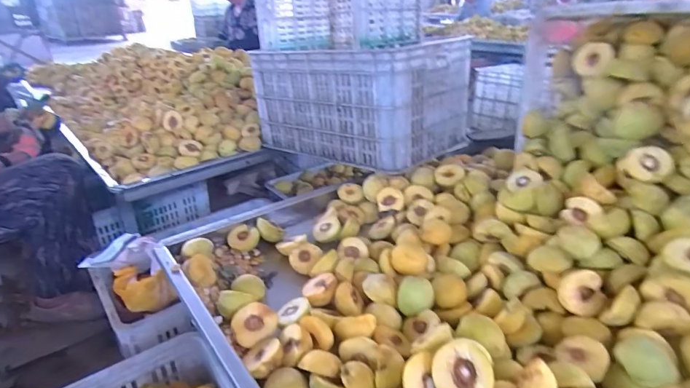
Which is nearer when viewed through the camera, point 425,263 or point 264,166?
point 425,263

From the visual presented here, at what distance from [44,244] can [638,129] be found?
137.4cm

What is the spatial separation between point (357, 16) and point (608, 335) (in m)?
0.770

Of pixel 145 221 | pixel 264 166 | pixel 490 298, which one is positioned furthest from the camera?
pixel 264 166

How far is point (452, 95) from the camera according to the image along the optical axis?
100.4 cm

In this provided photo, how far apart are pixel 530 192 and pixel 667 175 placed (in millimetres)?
186

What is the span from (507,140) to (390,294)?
2.424 feet

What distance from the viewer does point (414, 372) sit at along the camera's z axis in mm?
452

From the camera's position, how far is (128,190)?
105.1 cm

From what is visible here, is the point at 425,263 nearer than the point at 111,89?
Yes

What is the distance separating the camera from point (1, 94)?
213.8 cm

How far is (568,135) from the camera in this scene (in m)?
0.792

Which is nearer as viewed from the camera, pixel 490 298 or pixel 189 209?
pixel 490 298

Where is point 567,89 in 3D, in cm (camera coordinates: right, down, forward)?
(42.4, -19.9, 78.9)

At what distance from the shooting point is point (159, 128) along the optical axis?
4.208 ft

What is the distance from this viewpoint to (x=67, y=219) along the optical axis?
1.102m

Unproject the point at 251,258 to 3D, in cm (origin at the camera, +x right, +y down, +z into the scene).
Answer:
(-18.3, 12.5, 79.5)

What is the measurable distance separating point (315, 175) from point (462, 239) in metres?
0.812

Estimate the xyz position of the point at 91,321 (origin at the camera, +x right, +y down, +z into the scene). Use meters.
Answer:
(-0.753, 0.378, 1.206)

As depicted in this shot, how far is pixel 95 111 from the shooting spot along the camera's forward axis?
5.985 ft

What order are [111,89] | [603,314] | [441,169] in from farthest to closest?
[111,89]
[441,169]
[603,314]

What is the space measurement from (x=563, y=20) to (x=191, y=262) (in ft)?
2.660

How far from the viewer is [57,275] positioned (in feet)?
3.754
